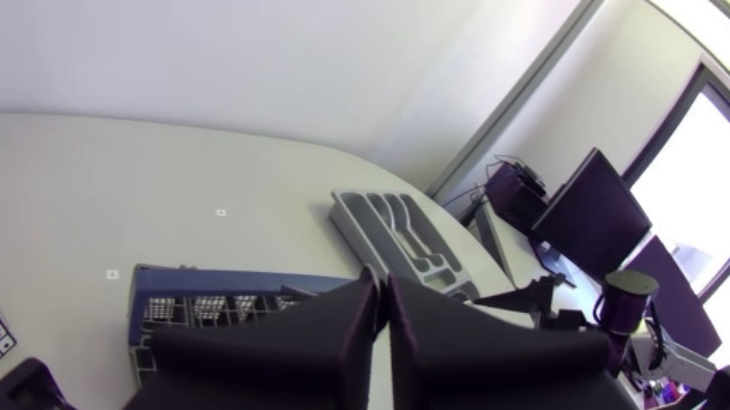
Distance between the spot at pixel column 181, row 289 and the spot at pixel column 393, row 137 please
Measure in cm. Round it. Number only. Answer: 102
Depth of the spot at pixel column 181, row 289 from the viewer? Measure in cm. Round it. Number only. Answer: 18
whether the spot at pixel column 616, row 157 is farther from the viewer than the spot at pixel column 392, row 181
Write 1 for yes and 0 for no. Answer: 1
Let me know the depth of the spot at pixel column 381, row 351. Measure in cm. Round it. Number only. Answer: 49
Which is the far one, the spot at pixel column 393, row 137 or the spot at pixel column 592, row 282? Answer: spot at pixel column 592, row 282
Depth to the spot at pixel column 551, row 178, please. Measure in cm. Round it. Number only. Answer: 197
